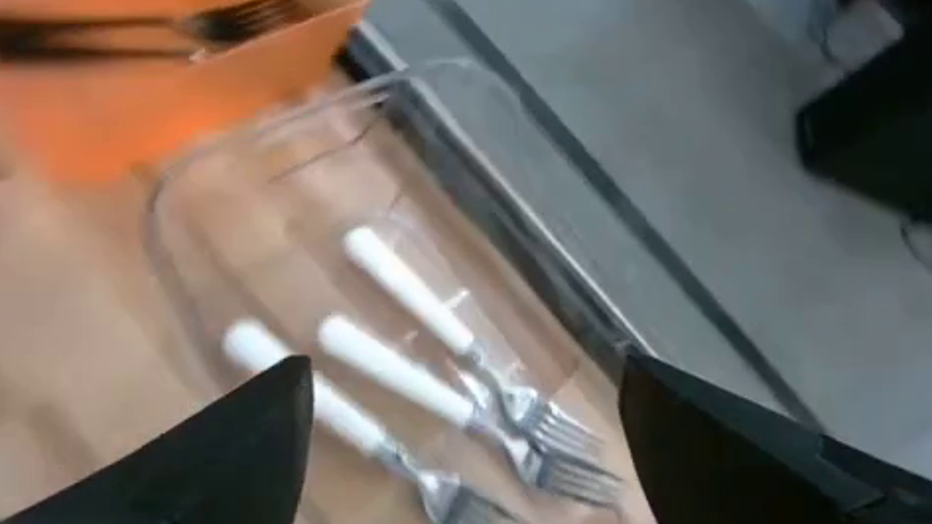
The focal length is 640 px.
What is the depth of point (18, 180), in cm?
28.8
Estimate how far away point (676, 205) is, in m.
1.754
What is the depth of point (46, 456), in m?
0.249
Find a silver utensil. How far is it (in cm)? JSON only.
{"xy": [568, 477], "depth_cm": 33.0}
